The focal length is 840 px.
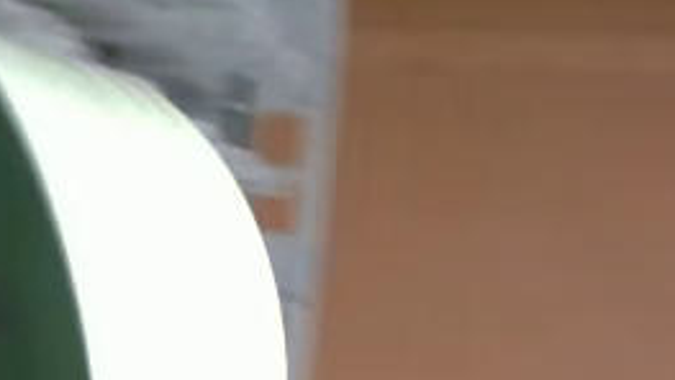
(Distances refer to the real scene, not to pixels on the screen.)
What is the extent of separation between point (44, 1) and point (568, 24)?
0.443 m

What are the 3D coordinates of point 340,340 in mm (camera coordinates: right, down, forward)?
(-2, 111, 639)

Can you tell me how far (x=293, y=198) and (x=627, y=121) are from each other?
328 millimetres

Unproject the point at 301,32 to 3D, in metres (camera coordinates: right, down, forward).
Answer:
(-0.019, -0.078, 0.414)

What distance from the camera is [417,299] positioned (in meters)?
0.639

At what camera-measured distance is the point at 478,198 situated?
2.121 feet

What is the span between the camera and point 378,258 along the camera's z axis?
2.124 ft

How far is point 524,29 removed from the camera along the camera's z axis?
2.123 ft

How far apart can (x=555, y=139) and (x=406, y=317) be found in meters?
0.168

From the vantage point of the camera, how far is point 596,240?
632 mm

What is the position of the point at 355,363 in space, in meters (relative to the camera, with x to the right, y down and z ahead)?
(0.009, 0.126, 0.634)

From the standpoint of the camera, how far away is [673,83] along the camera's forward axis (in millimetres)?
643

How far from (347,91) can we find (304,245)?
289mm

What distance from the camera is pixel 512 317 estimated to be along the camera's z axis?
628 mm

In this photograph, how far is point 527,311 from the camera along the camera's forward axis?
628mm

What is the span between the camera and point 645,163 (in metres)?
0.637

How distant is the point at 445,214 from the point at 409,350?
0.338 feet
